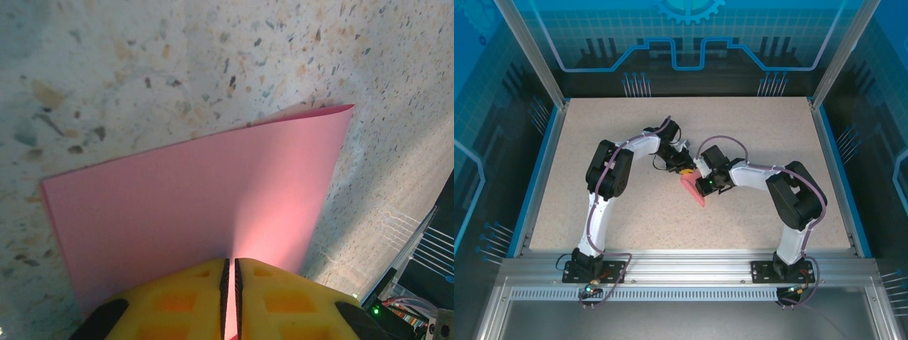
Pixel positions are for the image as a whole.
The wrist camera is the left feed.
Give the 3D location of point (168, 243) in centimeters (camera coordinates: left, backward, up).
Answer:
(1.5, -7.0, -1.9)

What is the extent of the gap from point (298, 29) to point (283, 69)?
1.0cm

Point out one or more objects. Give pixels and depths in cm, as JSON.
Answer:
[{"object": "sheet", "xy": [213, 192], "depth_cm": 7.3}]

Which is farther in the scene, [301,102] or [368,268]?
[368,268]

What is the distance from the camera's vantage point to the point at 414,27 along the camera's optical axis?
0.12 meters

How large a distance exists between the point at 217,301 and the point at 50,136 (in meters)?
0.05

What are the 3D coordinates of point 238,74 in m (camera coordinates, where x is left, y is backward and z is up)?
(-0.003, -0.063, 0.022)

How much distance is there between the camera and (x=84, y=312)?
0.202ft

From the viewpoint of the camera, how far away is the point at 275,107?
0.08 metres

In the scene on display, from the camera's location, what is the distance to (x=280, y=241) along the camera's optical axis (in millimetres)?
114

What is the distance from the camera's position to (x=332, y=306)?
0.06 metres

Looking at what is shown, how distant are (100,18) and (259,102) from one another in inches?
1.64

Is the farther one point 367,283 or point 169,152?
point 367,283

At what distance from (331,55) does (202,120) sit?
5.0cm

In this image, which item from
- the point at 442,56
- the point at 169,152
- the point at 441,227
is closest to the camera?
the point at 169,152

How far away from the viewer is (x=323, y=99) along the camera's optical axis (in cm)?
9.2

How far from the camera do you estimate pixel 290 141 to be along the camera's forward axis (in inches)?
3.44

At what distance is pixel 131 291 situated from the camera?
0.220 ft
